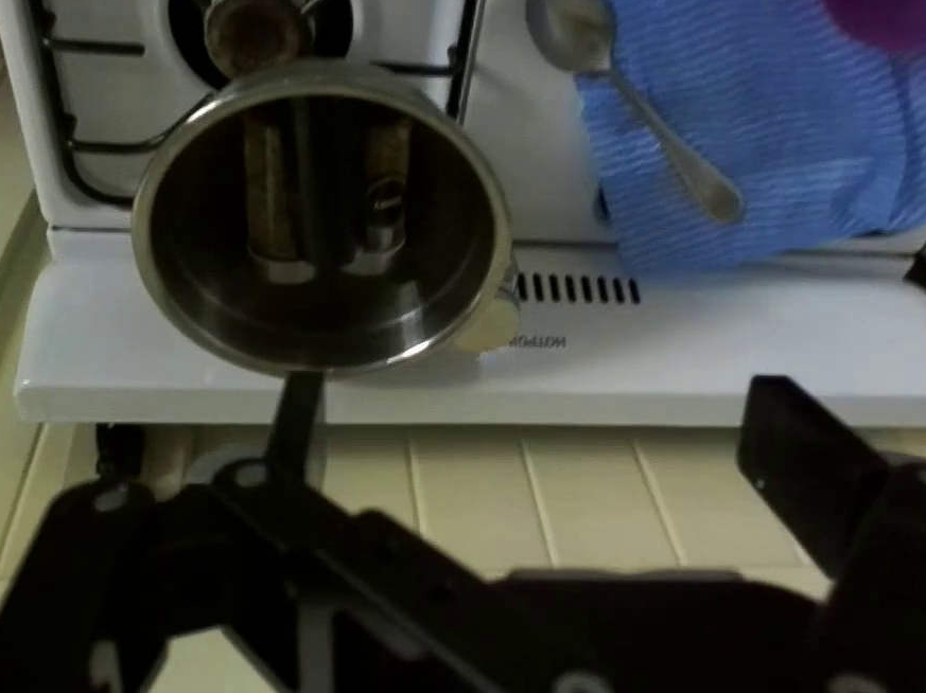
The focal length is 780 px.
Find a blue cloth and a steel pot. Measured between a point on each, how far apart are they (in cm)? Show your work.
Blue cloth: pixel (866, 138), depth ≈ 42.0 cm
Steel pot: pixel (322, 254), depth ≈ 37.8 cm
Offset in the image plane ≈ 29.7 cm
Depth offset = 42.0 − 37.8 = 4.2 cm
Distance = √(offset in the image plane² + depth offset²) = √(29.7² + 4.2²) = 30.0 cm
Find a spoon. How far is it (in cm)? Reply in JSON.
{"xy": [573, 23], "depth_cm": 40.2}
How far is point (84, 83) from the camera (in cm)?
43.4
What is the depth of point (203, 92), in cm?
44.6
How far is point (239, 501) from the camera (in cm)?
11.0
